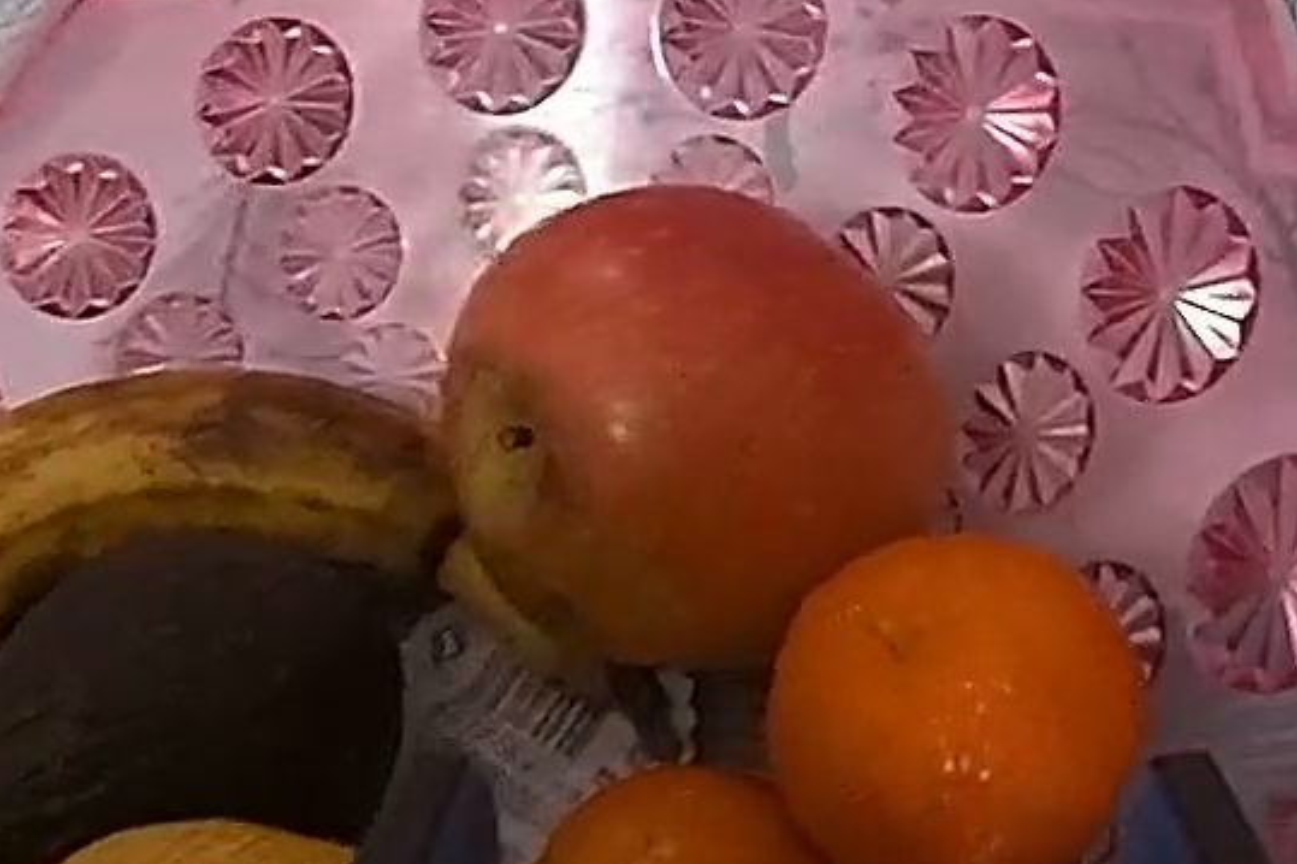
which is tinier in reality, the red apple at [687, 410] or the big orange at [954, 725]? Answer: The big orange
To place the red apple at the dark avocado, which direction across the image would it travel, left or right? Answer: Left
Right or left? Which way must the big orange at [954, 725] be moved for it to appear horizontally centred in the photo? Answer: Left
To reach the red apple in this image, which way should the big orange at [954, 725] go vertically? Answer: Up
